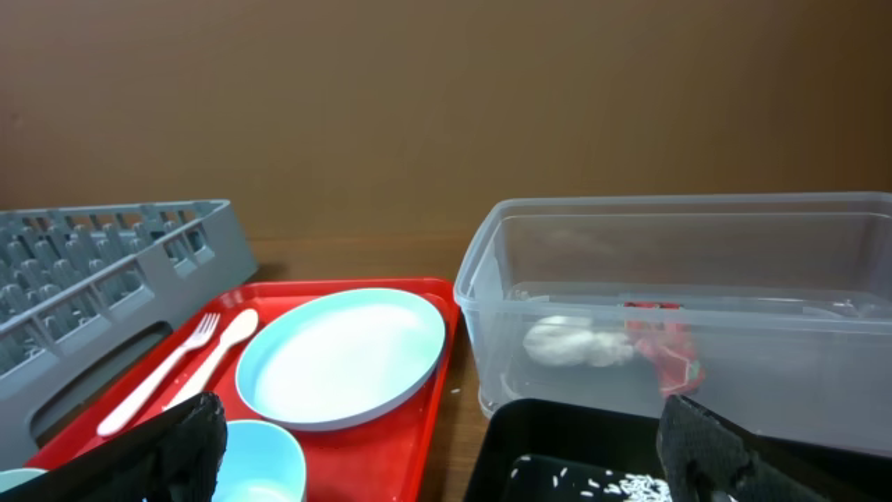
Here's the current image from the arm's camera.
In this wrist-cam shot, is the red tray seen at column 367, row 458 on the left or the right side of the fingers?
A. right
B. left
B.
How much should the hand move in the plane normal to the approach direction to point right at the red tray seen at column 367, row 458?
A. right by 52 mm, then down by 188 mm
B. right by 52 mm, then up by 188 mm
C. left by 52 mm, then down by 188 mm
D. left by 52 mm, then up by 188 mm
C.
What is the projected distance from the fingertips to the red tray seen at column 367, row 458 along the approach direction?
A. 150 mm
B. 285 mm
A.
